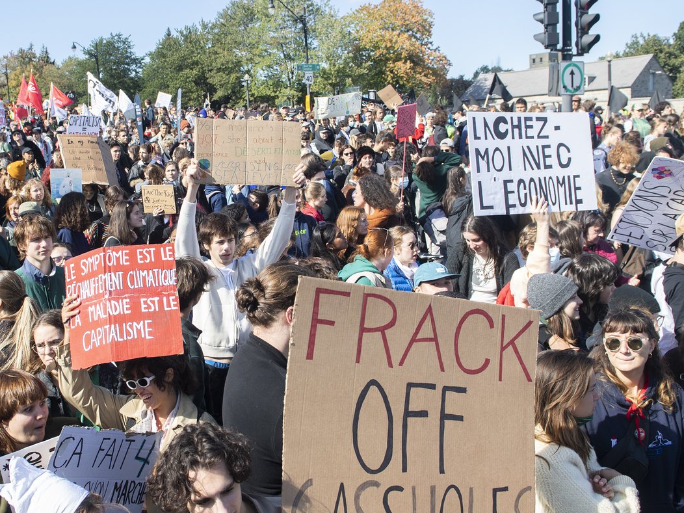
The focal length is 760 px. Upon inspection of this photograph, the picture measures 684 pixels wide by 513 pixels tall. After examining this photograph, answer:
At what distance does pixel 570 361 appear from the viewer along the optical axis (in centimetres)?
290

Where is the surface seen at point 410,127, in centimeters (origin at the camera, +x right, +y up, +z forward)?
(111, 209, 1233)

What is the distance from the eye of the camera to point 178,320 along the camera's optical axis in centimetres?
346

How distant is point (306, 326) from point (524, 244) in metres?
3.87

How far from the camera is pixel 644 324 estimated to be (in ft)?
11.1

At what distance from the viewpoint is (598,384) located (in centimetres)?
334

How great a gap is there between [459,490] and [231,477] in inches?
27.8

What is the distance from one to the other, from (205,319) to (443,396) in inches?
107

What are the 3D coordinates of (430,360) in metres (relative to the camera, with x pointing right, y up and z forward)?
(0.27, -0.32, 2.32)

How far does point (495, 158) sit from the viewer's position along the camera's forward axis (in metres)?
5.82

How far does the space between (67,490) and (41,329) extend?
177cm

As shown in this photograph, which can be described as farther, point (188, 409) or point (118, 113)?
point (118, 113)

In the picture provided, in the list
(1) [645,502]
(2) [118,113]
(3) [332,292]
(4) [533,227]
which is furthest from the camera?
(2) [118,113]

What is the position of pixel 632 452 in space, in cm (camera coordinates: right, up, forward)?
(124, -83, 319)

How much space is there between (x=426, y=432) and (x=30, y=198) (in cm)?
745

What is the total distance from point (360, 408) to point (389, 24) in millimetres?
68164

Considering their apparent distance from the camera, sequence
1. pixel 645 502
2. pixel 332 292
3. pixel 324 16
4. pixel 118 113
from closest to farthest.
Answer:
pixel 332 292 < pixel 645 502 < pixel 118 113 < pixel 324 16

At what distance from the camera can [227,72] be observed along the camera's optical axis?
221 feet

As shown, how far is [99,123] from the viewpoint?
14.8 meters

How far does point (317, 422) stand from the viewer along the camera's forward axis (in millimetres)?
2170

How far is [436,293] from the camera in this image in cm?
469

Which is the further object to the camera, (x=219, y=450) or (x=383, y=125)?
(x=383, y=125)

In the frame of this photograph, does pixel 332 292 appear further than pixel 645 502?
No
